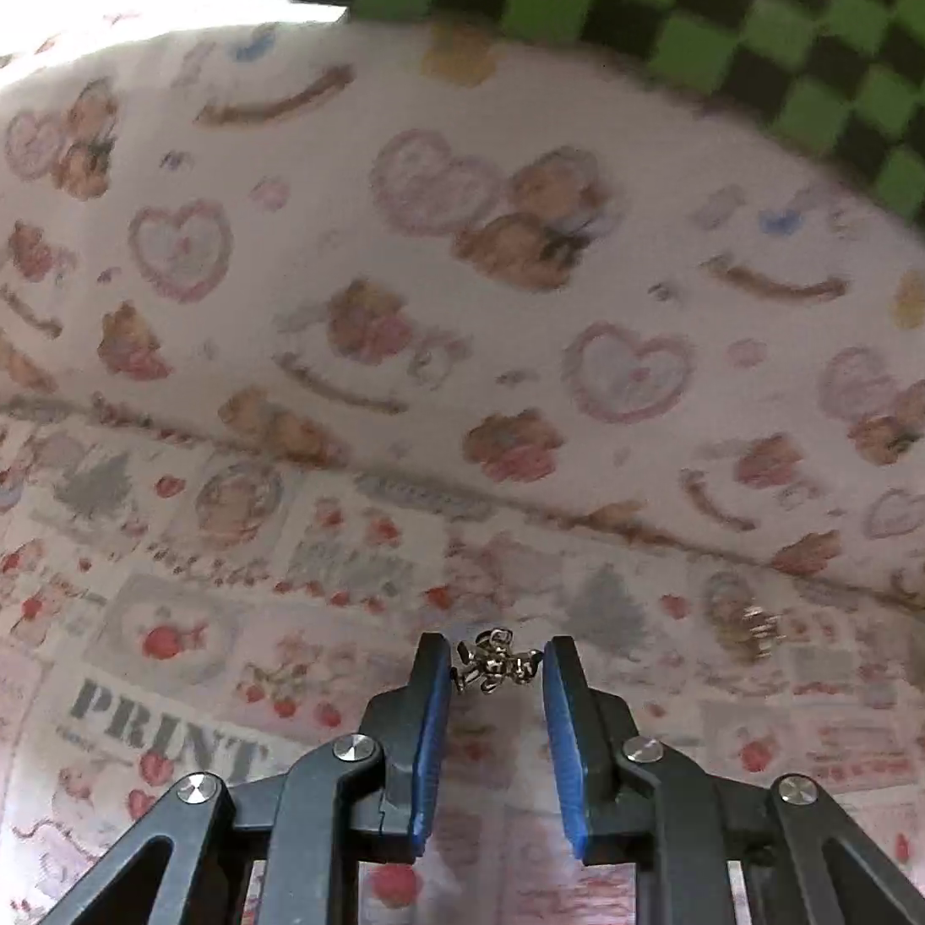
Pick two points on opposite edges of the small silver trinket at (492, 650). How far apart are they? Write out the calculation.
True size ≈ 1.5 cm
Edges: (487, 630), (502, 684)
Size in pixels = √((502 - 487)² + (684 - 630)²) = 56 px
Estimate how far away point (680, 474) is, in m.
0.160
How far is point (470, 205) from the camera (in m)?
0.102
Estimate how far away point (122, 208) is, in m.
0.097
